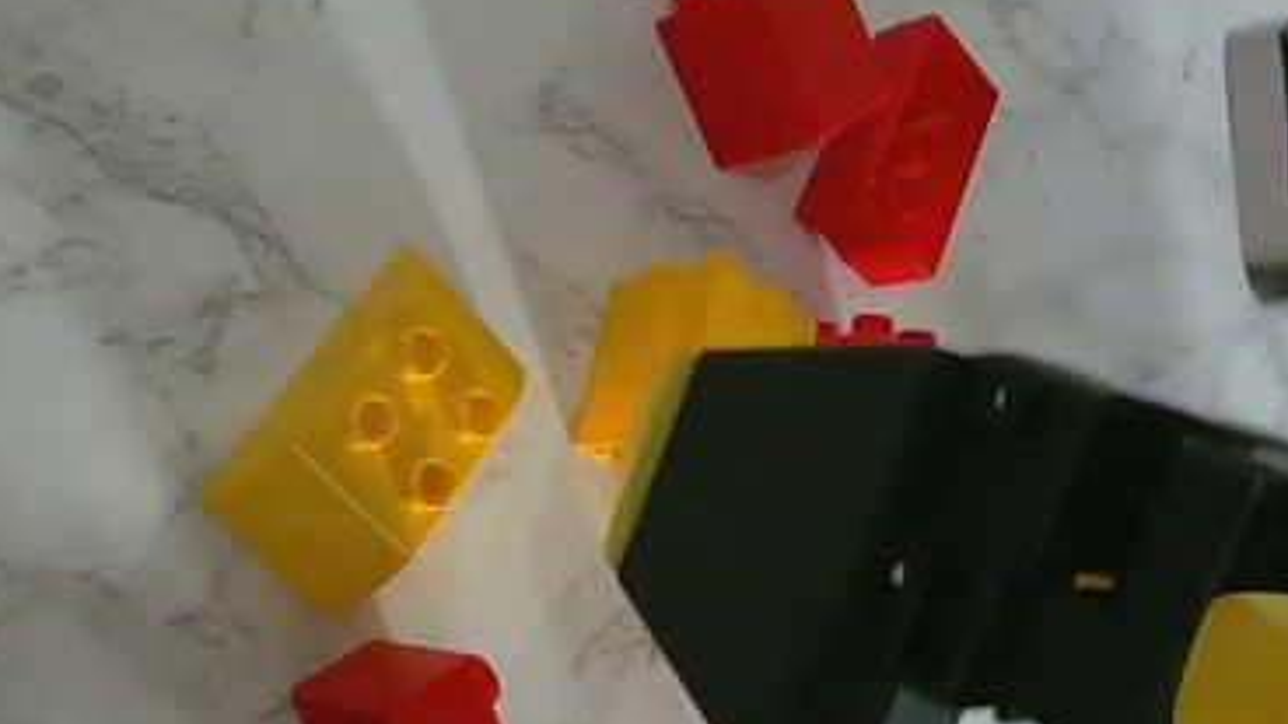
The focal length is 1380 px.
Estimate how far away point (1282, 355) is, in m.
0.49
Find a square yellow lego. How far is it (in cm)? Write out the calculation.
Location: (386, 424)
Edge pixels: (273, 566), (475, 316)
Size in pixels = sqrt((475 - 273)**2 + (566 - 316)**2) = 321 px
Physical size ~ 5.7 cm
Distance = focal length * physical size / size in pixels = 1380 * 5.7 / 321 = 24.5 cm
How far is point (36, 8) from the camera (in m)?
0.23
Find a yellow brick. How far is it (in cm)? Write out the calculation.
Location: (673, 313)
Edge pixels: (584, 394), (762, 283)
Size in pixels = sqrt((762 - 584)**2 + (394 - 283)**2) = 210 px
Physical size ~ 4.4 cm
Distance = focal length * physical size / size in pixels = 1380 * 4.4 / 210 = 28.9 cm
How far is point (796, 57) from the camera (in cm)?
30.1
